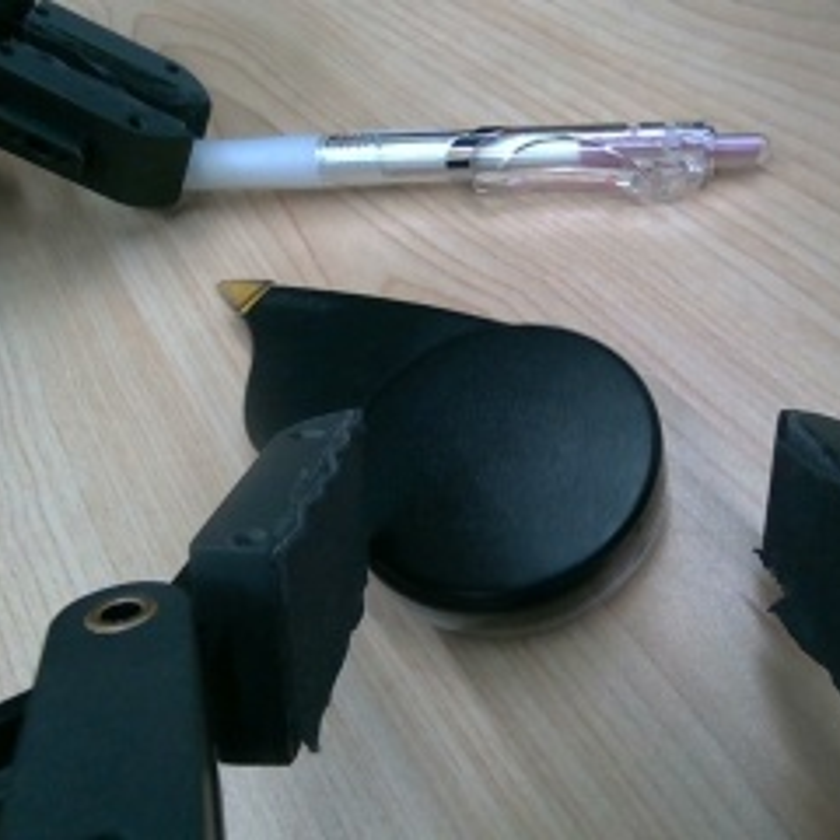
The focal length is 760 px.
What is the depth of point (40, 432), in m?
0.157
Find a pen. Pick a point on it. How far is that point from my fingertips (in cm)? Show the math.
Where the fingertips would meet: pixel (566, 464), depth ≈ 11.2 cm
Pen: pixel (649, 162), depth ≈ 15.7 cm
Ahead = object depth − fingertip depth = 15.7 − 11.2 = 4.5 cm
Right of the fingertips ≈ 2.1 cm
Down from the fingertips ≈ -5.9 cm
Total distance = √(ahead² + right² + down²) = √(4.5² + 2.1² + (-5.9)²) = 7.7 cm
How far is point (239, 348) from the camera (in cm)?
15.8
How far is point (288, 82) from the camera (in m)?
0.213
